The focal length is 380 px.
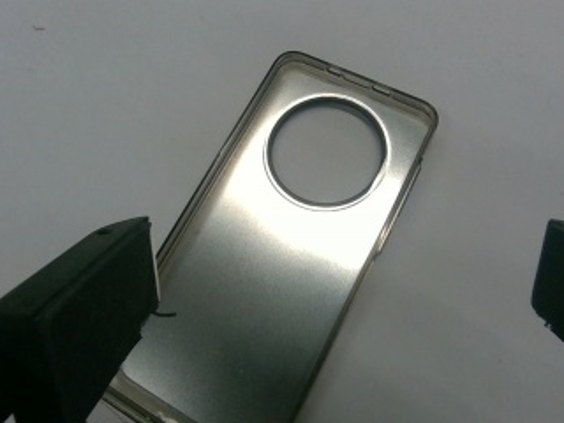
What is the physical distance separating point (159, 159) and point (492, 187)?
150mm

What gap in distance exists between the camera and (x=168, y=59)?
0.200 metres

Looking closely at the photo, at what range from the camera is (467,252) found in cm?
15.2

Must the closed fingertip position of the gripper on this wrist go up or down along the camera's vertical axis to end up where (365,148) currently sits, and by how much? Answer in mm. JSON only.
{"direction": "up", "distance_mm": 35}

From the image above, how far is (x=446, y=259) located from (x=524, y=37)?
0.120m

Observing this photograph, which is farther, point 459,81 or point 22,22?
point 22,22

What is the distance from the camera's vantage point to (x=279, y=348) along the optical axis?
0.151 m

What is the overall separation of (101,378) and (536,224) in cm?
16.2

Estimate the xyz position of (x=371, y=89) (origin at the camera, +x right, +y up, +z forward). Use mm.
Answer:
(43, 59, 180)

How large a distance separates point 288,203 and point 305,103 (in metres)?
0.051

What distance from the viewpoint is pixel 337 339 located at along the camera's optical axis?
0.490ft

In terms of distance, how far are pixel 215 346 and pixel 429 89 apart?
0.489 feet

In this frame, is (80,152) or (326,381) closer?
(326,381)

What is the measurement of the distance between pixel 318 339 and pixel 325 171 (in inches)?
2.81

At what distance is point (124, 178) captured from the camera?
18.2 centimetres

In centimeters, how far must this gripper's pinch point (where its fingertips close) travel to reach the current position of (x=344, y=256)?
5.0

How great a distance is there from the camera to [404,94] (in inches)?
6.94

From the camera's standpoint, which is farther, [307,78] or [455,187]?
[307,78]

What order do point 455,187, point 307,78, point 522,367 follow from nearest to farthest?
point 522,367 < point 455,187 < point 307,78

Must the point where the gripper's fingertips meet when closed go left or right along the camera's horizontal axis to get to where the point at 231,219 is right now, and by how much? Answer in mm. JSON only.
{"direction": "left", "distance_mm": 38}

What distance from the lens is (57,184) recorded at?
0.186 meters

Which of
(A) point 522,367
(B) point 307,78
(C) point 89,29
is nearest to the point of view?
(A) point 522,367

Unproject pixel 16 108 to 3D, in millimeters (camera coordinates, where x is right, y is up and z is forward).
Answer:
(-134, 52, 202)

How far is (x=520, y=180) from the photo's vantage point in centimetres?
15.8

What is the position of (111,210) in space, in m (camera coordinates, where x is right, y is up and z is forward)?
(-0.076, 0.000, 0.178)

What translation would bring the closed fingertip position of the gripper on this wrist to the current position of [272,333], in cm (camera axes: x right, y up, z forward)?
(-2.0, -4.2, 4.2)

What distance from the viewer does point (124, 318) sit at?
7.8cm
